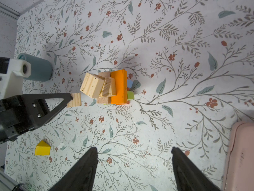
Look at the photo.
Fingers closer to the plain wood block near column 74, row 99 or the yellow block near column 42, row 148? the plain wood block
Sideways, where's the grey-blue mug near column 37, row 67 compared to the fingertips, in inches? 12.1 inches to the left
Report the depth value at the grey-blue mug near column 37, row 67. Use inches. approx. 13.4 inches
